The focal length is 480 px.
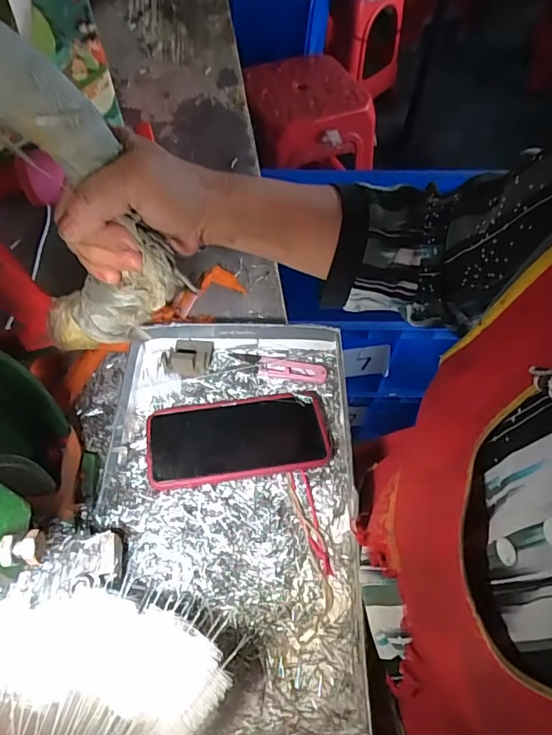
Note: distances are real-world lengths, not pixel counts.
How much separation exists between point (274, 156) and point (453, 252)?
3.019 ft

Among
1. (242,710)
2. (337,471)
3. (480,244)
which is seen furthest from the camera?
(337,471)

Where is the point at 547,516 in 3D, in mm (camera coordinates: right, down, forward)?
(119, 65, 210)

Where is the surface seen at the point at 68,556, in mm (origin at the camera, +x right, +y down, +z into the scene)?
(-143, 130, 330)

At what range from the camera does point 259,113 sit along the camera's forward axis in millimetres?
1101

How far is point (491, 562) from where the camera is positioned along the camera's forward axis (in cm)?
24.7

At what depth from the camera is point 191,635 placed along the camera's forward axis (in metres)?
0.275

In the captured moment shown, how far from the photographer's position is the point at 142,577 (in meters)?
0.367

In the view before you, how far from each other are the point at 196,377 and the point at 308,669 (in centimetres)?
27.2

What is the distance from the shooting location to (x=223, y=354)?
510 millimetres

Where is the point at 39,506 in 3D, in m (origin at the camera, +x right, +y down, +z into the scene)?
(-0.173, 0.101, 0.349)

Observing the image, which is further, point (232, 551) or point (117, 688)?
point (232, 551)

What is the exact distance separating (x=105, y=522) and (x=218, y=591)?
0.106 metres

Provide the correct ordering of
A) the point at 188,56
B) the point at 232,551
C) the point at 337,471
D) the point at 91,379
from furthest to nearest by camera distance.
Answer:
the point at 188,56 → the point at 91,379 → the point at 337,471 → the point at 232,551

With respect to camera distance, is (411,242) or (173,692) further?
(411,242)

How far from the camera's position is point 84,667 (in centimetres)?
27.8

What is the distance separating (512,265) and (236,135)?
0.532 meters

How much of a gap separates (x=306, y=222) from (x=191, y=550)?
0.269 m

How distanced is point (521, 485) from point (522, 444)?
2.0 centimetres

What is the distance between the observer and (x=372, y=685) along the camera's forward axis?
36.1 cm

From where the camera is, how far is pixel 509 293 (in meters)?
0.271

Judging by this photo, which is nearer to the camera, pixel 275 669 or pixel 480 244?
pixel 480 244

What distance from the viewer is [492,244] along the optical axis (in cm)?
29.7
